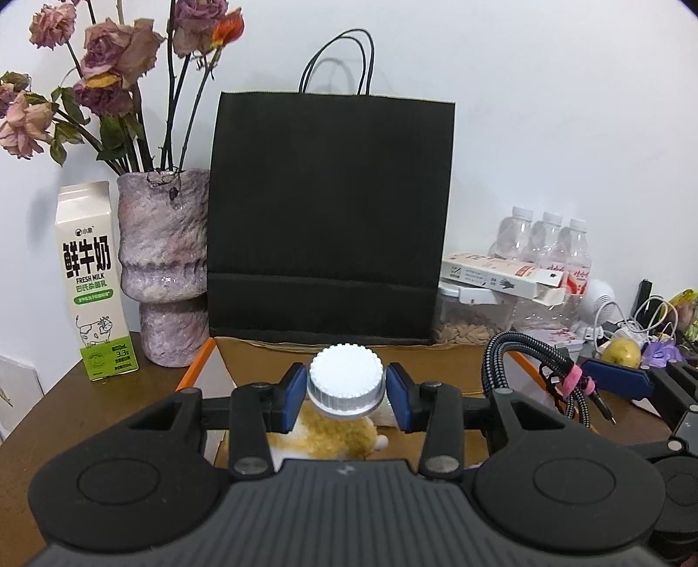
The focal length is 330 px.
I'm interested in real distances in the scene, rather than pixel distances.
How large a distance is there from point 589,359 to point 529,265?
9.32 inches

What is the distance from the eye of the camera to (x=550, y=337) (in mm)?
382

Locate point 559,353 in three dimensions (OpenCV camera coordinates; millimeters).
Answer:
(139, 42, 178)

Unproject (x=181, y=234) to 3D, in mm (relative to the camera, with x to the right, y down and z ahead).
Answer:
(-178, -60, 314)

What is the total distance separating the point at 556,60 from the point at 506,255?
1.193 feet

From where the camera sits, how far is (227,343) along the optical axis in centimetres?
31.2

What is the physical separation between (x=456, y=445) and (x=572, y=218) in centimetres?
51.7

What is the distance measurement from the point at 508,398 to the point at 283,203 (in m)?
0.284

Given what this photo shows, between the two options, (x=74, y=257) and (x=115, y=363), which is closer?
(x=74, y=257)

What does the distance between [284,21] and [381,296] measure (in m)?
0.404

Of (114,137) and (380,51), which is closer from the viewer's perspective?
(114,137)

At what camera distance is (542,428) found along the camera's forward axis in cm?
7.4

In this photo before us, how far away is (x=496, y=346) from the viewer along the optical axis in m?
0.167

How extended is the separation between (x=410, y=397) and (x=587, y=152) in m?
0.569

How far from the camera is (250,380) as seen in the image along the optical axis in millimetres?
328

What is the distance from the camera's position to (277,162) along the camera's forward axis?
0.306 m

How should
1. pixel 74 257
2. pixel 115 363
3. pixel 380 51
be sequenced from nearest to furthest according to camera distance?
pixel 74 257, pixel 115 363, pixel 380 51

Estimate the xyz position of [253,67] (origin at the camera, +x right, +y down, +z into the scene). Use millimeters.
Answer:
(-128, -304, 356)

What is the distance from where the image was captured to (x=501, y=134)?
403 mm

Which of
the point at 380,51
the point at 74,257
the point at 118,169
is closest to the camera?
the point at 74,257

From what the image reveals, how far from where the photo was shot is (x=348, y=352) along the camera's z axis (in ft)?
0.517

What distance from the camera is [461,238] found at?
452 mm
